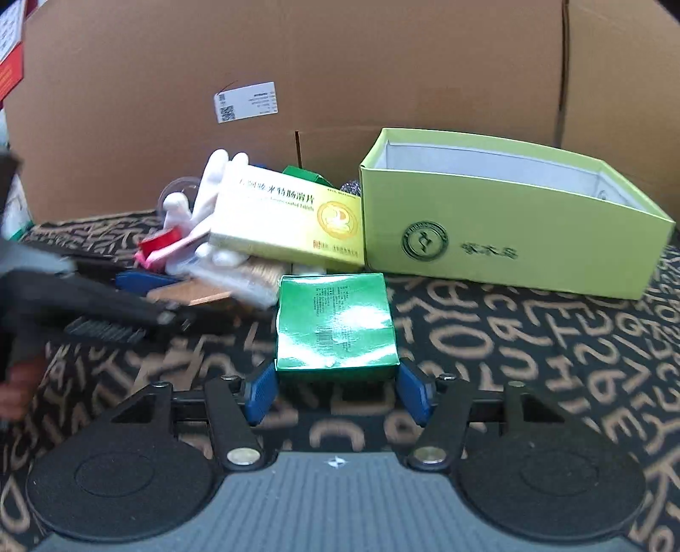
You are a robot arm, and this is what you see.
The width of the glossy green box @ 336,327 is 52 mm.
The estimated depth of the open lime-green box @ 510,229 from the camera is 201 mm.
